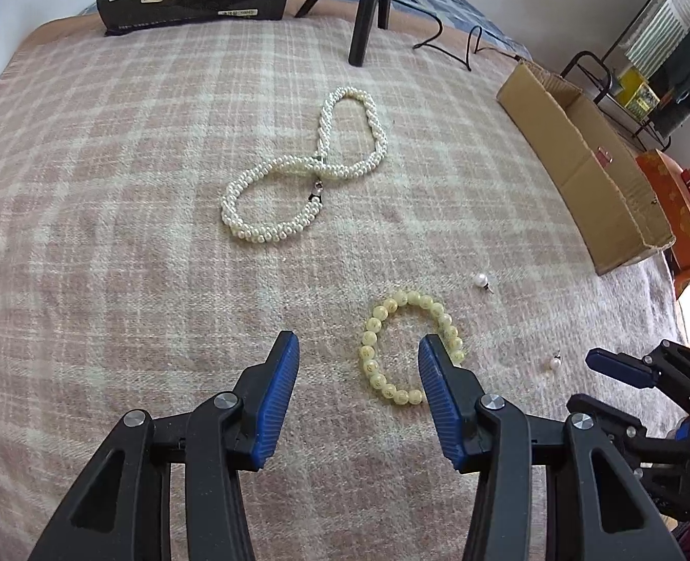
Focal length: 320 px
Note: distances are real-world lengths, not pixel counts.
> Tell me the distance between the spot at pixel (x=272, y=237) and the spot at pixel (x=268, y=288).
1.1 inches
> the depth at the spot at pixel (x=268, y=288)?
Maybe 6.2 inches.
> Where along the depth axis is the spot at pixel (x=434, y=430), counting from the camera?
Looks like 5.9 inches.
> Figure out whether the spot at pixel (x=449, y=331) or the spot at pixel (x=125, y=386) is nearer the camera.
The spot at pixel (x=125, y=386), I think.
